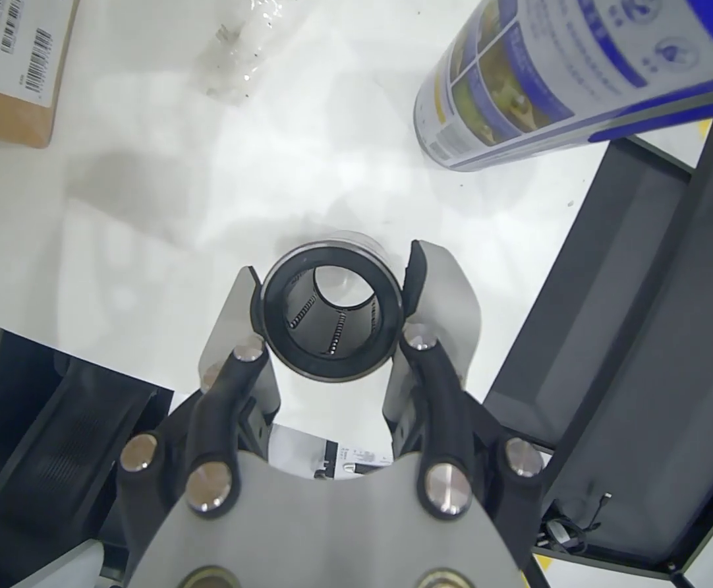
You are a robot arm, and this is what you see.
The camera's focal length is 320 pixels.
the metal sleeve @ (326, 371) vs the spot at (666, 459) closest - the metal sleeve @ (326, 371)
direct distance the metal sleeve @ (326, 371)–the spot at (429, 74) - 16 cm
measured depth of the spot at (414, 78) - 17 cm
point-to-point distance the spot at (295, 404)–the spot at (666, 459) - 64 cm
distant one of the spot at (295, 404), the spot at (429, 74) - the spot at (295, 404)
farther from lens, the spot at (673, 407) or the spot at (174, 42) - the spot at (673, 407)
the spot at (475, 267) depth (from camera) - 20 cm
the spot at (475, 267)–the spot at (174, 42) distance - 23 cm
